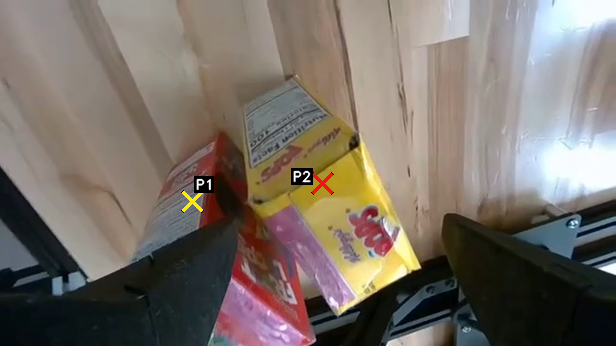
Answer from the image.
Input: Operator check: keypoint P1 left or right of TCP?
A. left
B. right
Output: A
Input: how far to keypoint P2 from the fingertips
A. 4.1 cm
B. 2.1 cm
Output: B
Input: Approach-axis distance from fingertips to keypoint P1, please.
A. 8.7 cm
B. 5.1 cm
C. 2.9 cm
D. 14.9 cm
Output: C
